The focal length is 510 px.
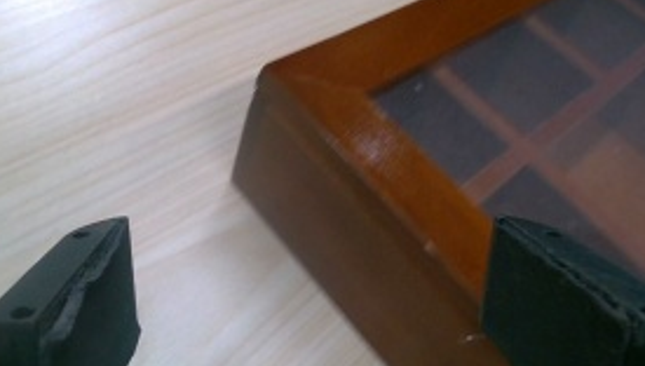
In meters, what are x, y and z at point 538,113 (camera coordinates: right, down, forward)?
(0.080, -0.025, 0.203)

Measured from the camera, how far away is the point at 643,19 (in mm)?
259

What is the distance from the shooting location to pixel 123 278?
0.082 meters

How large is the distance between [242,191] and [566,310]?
13.8 cm

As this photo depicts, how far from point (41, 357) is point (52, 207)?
13.0 cm

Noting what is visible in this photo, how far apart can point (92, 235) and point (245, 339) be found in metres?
0.100

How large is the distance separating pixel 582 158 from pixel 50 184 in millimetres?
197

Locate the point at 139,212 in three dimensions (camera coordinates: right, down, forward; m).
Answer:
(-0.068, 0.011, 0.182)

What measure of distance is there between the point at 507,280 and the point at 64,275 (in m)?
0.072

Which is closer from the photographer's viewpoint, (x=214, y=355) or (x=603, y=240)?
(x=214, y=355)

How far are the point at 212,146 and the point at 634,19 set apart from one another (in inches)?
7.96

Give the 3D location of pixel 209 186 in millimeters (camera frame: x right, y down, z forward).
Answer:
(-45, 1, 197)

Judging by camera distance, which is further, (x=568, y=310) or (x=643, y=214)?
(x=643, y=214)

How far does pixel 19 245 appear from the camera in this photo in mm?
161

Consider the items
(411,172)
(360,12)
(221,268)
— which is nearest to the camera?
(411,172)

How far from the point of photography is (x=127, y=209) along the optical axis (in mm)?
181

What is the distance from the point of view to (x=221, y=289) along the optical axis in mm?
175

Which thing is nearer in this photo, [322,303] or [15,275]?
[15,275]

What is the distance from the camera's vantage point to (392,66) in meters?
0.177

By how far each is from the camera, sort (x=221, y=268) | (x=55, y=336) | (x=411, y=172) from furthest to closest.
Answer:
(x=221, y=268) → (x=411, y=172) → (x=55, y=336)

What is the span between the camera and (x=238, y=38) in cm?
24.8

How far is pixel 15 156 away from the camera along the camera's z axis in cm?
17.8

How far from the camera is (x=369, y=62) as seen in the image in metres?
0.174
